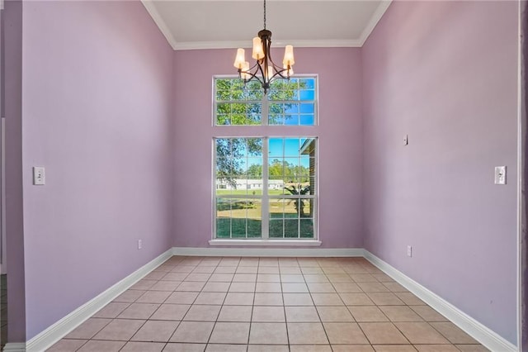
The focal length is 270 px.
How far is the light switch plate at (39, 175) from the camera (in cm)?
174.4
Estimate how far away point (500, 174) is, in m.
1.709
